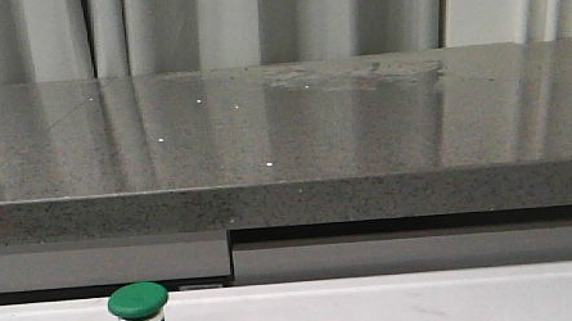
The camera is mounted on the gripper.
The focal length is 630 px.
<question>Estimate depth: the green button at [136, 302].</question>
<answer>About 15.5 in.</answer>
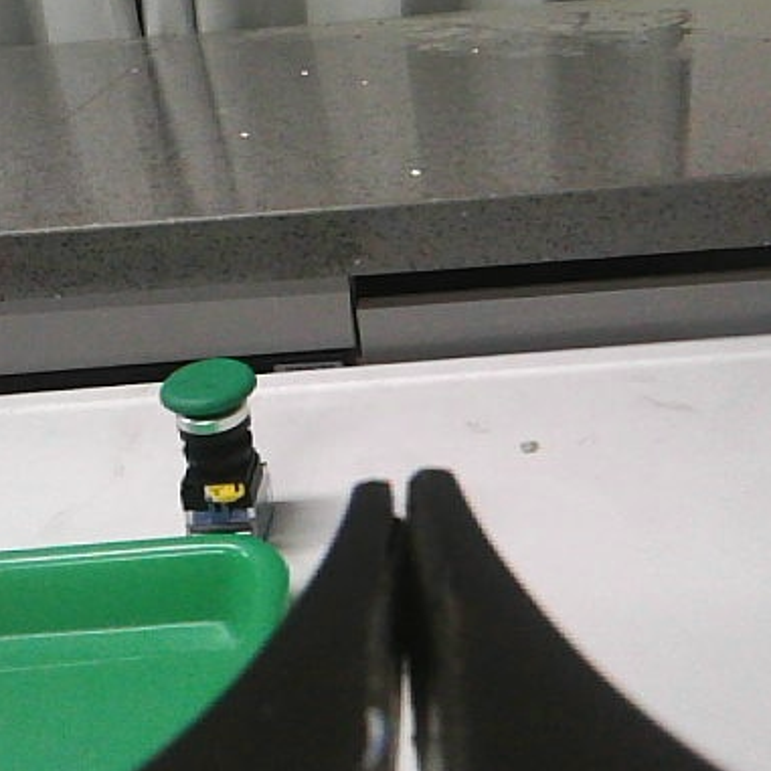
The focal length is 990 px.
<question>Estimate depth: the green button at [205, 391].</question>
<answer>About 15.5 in.</answer>
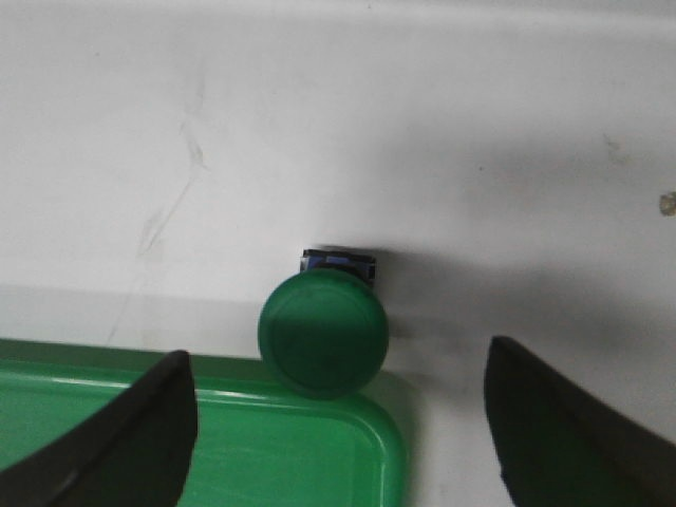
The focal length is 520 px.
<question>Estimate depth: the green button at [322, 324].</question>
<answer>About 5.9 in.</answer>
